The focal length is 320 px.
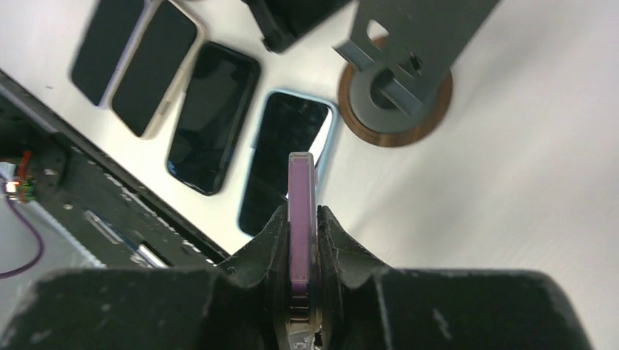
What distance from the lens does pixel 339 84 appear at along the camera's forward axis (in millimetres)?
279

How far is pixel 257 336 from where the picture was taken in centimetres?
5.8

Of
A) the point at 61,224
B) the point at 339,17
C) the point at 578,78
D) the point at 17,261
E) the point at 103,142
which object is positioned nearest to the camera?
the point at 578,78

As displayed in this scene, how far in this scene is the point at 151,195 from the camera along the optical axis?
382 mm

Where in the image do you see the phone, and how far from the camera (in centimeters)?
(301,189), 11.5 centimeters

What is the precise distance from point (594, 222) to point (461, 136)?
10.9cm

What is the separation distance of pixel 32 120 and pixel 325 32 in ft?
1.440

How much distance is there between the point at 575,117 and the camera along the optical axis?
0.223m

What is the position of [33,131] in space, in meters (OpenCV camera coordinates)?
(-0.383, -0.062, 0.437)

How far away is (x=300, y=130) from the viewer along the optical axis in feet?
0.958

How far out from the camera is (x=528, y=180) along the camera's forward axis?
0.237m

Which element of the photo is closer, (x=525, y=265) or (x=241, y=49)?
(x=525, y=265)

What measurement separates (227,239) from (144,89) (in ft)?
0.632

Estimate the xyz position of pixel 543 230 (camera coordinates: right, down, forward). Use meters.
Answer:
(0.179, 0.042, 0.237)

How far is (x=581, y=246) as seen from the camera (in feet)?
0.752

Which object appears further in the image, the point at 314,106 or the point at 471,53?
the point at 314,106

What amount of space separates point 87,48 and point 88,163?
144 millimetres

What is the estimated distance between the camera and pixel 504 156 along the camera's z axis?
24.1 centimetres
